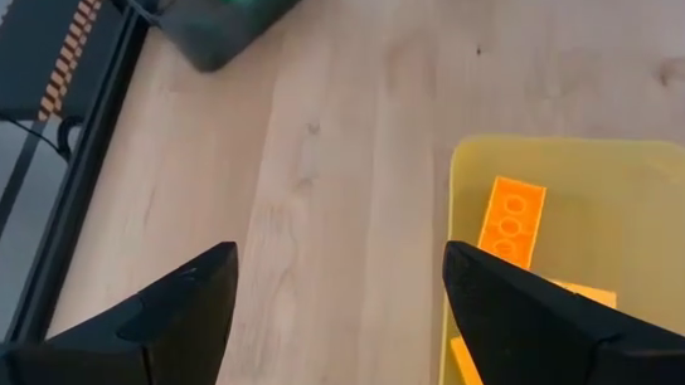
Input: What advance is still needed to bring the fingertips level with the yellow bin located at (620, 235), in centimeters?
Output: approx. 13.9 cm
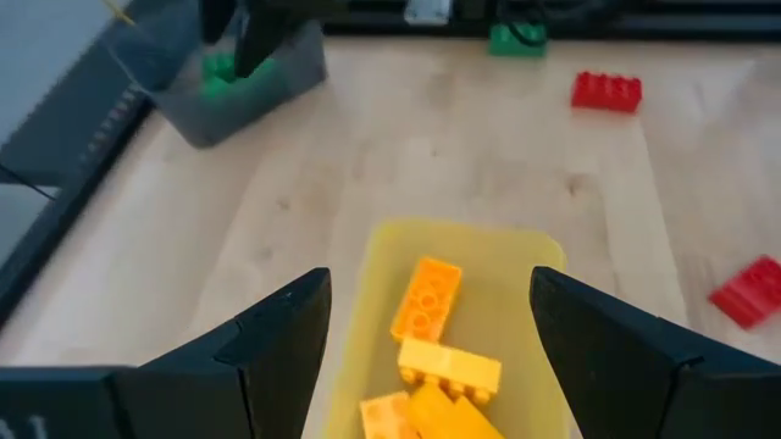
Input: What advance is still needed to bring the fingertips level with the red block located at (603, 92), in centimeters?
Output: approx. 30.5 cm
